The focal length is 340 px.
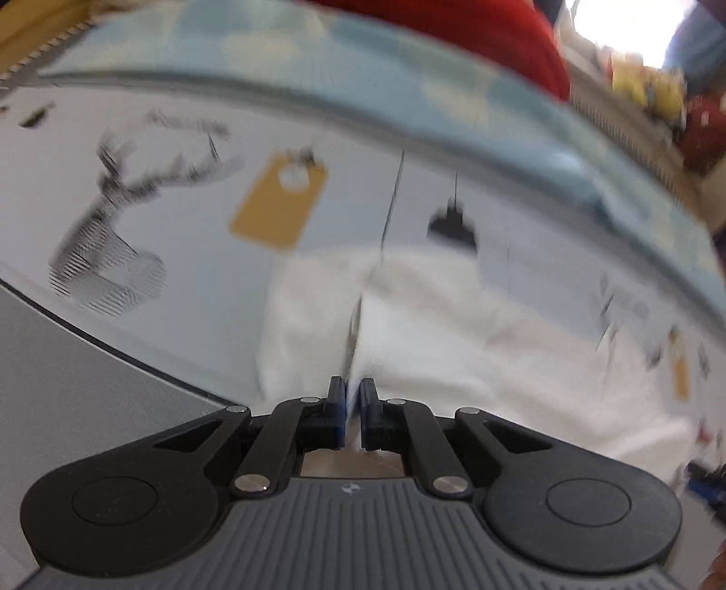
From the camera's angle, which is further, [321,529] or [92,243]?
[92,243]

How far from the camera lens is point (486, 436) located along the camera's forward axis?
8.0 cm

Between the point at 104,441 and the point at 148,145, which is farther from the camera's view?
the point at 148,145

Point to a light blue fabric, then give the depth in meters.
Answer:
(363, 68), 0.399 meters

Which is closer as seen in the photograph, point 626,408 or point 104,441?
point 104,441

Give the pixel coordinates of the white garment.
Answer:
(431, 327)

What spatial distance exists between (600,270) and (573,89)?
0.868m

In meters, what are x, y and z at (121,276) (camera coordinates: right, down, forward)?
(-0.172, -0.022, 0.207)

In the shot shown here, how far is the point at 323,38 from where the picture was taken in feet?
1.332

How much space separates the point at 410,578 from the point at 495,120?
1.791 ft

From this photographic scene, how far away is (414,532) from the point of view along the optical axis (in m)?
0.049

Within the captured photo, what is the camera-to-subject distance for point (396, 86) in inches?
15.76

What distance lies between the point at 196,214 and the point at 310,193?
0.102 metres

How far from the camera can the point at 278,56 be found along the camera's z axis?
36.8cm

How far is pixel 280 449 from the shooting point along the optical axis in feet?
0.244

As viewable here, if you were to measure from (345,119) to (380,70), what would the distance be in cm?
13.4

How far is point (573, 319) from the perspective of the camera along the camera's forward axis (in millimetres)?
312

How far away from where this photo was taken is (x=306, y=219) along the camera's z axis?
0.275 m

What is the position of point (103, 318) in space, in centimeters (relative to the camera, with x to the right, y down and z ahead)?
(-17.6, 0.9, 18.9)
